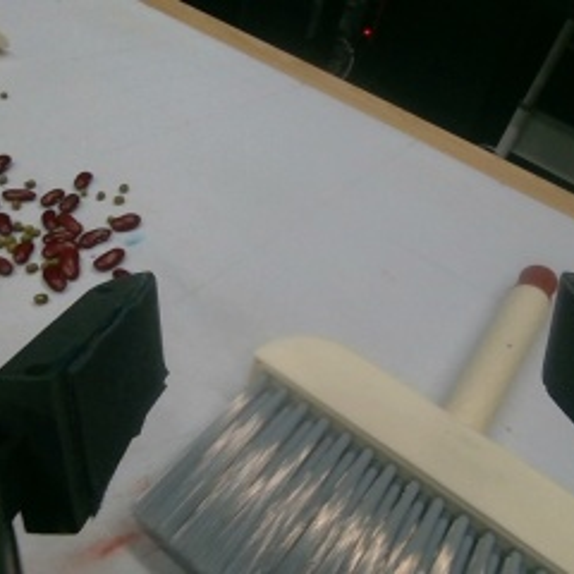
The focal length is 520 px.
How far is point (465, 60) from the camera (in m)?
1.669
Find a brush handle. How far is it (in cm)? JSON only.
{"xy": [520, 321], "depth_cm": 28.1}
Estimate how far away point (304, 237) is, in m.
0.302
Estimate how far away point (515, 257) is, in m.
0.344
